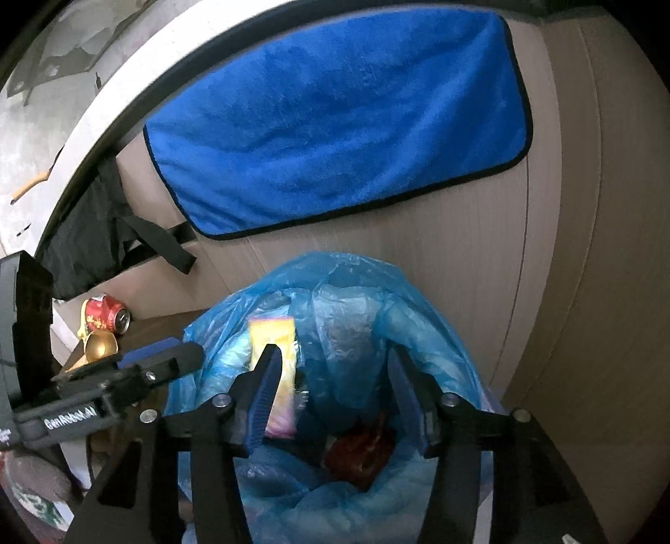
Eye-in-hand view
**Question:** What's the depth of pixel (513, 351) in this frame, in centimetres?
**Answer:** 33.1

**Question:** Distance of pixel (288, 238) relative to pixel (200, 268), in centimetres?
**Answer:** 13.3

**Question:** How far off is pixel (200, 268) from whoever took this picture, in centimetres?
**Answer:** 29.8

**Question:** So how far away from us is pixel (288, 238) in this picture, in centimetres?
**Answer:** 25.7

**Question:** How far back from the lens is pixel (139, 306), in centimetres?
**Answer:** 37.4

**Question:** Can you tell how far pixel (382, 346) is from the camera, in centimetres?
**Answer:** 21.3

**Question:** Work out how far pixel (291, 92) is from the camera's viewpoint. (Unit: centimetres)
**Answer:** 15.8

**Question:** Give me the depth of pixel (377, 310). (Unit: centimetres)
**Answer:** 21.9

